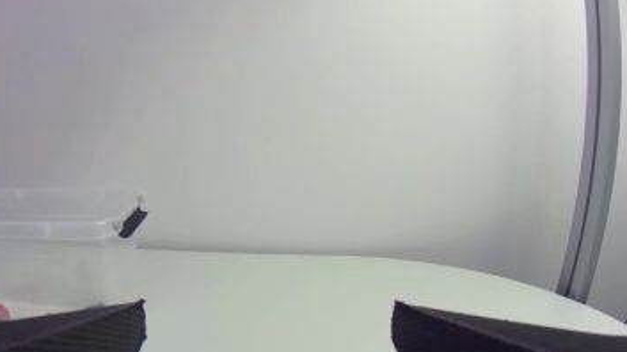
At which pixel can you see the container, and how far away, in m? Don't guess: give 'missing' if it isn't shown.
(x=34, y=248), 0.342 meters
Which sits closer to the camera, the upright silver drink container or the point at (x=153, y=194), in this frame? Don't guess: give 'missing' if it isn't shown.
missing
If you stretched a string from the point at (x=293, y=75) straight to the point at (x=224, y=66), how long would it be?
The vector from the point at (x=293, y=75) to the point at (x=224, y=66) has a length of 0.133 meters.
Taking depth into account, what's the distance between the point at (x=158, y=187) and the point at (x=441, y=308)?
The point at (x=441, y=308) lies at a distance from the point at (x=158, y=187) of about 0.575 meters.
